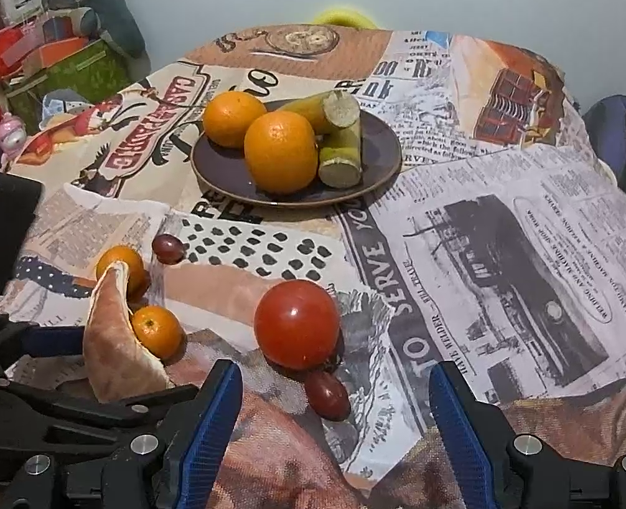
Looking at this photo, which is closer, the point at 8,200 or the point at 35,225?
the point at 8,200

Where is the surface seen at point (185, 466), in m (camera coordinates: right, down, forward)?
(-0.026, 0.042, 0.066)

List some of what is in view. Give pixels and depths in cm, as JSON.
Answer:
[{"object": "worktop", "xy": [531, 250], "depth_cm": 26.2}]

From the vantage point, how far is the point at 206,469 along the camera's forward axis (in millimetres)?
73

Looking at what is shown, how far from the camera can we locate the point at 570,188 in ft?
0.996

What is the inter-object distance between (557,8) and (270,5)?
1057 mm

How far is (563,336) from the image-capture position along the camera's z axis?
20.8 cm

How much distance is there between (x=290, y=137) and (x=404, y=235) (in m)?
0.111

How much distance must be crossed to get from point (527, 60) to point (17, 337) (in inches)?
28.93

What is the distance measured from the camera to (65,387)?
18.8 centimetres

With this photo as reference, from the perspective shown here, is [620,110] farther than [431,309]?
Yes

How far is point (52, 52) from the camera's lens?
1.112 meters

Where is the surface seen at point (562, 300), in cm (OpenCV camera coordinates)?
(17.4, 3.0, 22.8)

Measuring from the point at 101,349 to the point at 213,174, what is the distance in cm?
18.5

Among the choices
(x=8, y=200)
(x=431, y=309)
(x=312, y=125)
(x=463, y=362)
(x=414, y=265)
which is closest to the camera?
(x=8, y=200)

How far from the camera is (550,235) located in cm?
26.9

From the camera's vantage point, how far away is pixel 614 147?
99.4 centimetres

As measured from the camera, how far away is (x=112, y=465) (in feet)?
0.206
